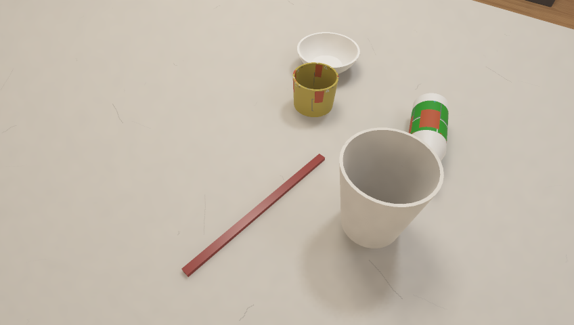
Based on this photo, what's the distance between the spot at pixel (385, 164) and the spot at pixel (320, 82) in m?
0.189 metres
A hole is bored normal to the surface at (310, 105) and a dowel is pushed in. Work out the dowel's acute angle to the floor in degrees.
3°
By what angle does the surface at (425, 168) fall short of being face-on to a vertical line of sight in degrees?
82°
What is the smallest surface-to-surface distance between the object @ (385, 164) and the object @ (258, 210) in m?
0.058 metres
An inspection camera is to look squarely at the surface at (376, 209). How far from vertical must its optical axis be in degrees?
82°
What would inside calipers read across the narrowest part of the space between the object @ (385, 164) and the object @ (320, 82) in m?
0.127 metres
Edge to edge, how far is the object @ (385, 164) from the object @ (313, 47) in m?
0.193 metres
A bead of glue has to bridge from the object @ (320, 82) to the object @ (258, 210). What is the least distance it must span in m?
0.069 metres
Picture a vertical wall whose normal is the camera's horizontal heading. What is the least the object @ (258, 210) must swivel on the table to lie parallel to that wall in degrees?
47°
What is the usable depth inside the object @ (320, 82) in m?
0.043 metres
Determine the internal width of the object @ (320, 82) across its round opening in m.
0.055 metres
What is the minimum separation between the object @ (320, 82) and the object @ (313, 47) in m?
0.015 metres
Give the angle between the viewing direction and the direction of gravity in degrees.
40°
